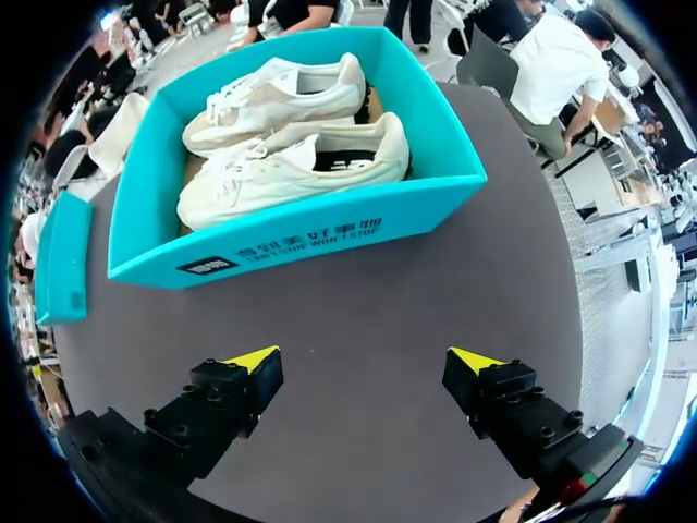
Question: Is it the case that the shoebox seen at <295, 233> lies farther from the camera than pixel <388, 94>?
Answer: No

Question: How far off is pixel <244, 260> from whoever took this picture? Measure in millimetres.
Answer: Maybe 217 mm.

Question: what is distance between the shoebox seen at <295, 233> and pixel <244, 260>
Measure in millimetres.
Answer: 80 mm

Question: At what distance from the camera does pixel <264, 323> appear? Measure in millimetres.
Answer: Its depth is about 261 mm.

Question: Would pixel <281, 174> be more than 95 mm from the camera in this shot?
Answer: Yes

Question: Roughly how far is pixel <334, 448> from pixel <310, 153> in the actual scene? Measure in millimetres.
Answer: Approximately 351 mm.

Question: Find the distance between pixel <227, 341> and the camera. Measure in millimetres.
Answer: Close to 252 mm.

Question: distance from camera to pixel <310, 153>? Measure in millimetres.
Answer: Pixel <310, 153> sits about 179 mm away.

